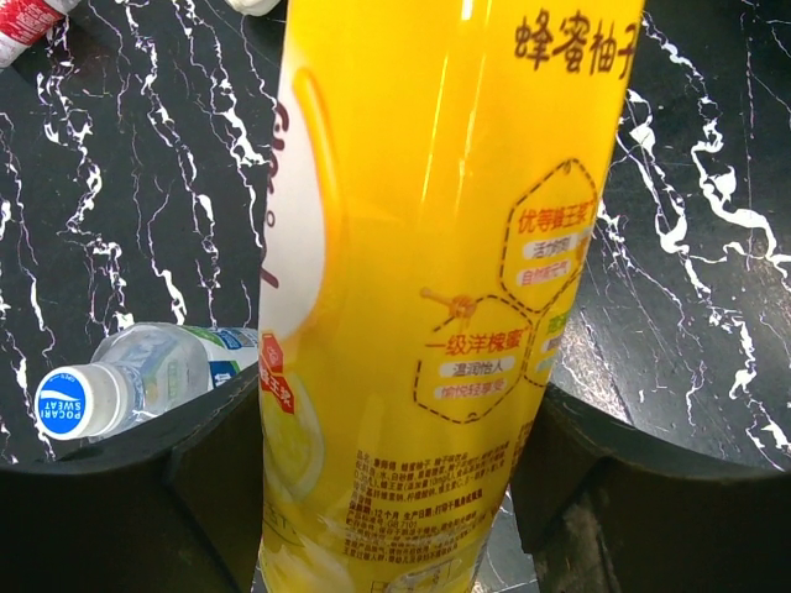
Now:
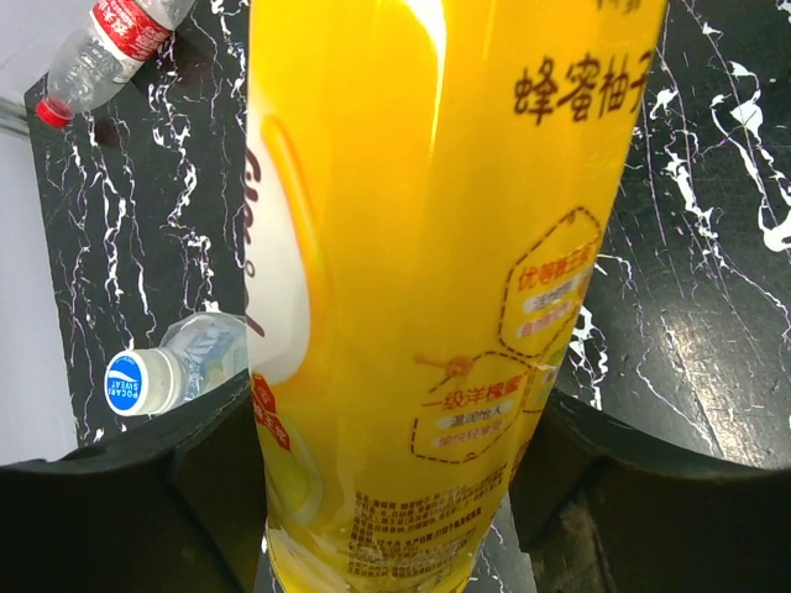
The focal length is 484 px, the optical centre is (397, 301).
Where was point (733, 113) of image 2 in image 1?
[632, 133]
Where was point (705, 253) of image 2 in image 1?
[614, 255]
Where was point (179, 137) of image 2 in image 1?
[79, 135]
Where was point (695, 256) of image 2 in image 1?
[607, 257]
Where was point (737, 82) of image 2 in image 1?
[633, 107]
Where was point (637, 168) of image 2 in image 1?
hidden
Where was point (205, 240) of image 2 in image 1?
[115, 247]
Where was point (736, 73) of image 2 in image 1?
[632, 99]
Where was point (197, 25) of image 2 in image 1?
[96, 13]
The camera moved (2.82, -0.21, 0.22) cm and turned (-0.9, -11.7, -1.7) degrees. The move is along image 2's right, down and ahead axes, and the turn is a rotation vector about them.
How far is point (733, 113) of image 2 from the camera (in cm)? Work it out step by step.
Same point in image 1: (632, 133)
Lens distortion: small
Without the rotation = (632, 133) rotated by (0.9, 11.7, 1.7) degrees = (778, 110)
Shift in x = 778 - 733 = 45 px
Pixels from centre = 778 - 397 = 381 px
Depth = (focal length × move right - pixels from centre × move ahead) / shift = (484 × 2.82 - 381 × 0.22) / 45 = (1364.88 - 83.82) / 45 = 1281.06 / 45 = 28.5 cm
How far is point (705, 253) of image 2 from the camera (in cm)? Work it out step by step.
Same point in image 1: (614, 255)
Lens distortion: small
Without the rotation = (614, 255) rotated by (0.9, 11.7, 1.7) degrees = (749, 250)
Shift in x = 749 - 705 = 44 px
Pixels from centre = 749 - 397 = 352 px
Depth = (focal length × move right - pixels from centre × move ahead) / shift = (484 × 2.82 - 352 × 0.22) / 44 = (1364.88 - 77.44) / 44 = 1287.44 / 44 = 29.3 cm
